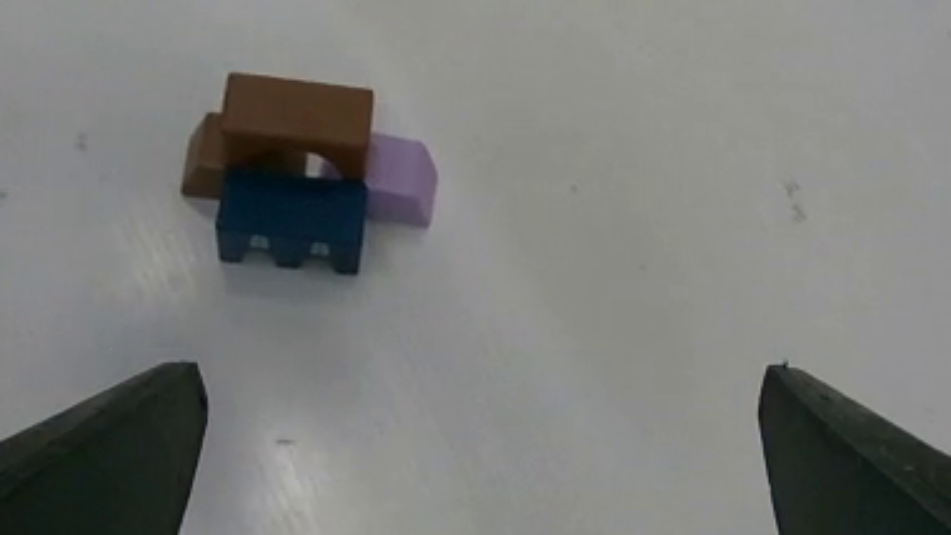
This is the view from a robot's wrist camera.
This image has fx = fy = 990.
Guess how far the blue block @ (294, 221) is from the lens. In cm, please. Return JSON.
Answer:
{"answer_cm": 40.2}
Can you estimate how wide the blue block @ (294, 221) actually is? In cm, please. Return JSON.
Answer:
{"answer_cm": 3.8}
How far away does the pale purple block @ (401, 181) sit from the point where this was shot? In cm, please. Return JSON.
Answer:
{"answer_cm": 42.6}
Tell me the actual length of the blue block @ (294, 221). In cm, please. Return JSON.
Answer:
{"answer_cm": 5.8}
